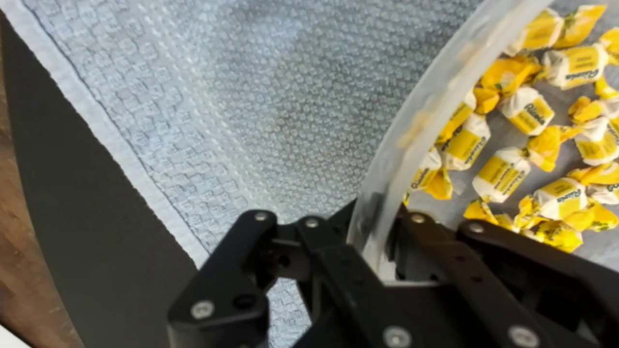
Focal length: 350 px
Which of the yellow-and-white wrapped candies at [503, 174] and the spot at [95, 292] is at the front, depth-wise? The yellow-and-white wrapped candies at [503, 174].
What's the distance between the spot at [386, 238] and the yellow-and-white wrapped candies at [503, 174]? 8.5 cm.
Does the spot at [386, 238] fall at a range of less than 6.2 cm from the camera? No.
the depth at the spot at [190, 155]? 18.9 cm.
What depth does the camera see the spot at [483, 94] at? 16.2 cm.
